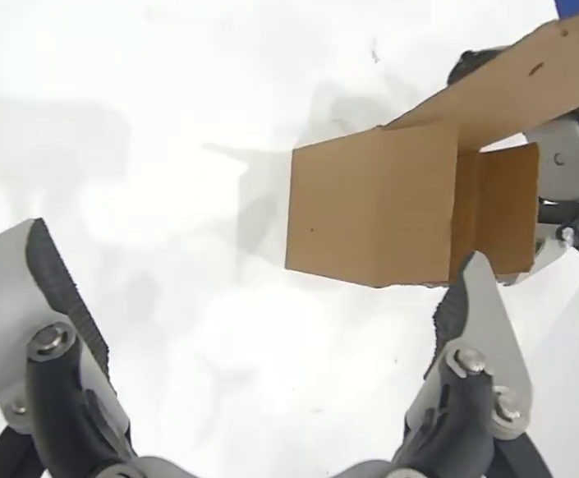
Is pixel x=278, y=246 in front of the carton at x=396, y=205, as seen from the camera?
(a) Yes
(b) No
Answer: b
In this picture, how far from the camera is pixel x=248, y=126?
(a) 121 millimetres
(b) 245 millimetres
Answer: b
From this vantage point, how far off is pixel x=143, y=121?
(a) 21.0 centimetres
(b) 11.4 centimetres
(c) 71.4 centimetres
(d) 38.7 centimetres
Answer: a
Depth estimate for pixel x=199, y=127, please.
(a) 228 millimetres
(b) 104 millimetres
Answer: a
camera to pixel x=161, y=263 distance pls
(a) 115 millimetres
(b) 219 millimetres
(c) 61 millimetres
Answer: b
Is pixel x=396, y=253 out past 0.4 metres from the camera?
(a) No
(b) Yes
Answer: a
